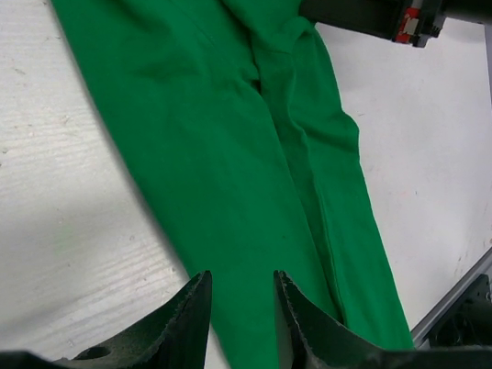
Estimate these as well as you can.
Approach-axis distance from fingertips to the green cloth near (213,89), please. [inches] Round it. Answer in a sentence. The approach-axis offset between the TCP and the green cloth near (213,89) is 6 in.
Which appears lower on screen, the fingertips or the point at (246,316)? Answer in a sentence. The point at (246,316) is lower in the image.
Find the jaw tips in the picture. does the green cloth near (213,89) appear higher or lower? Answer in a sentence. The green cloth near (213,89) is higher in the picture.
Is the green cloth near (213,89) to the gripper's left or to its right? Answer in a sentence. Horizontally, the green cloth near (213,89) is offset from the gripper to the left.
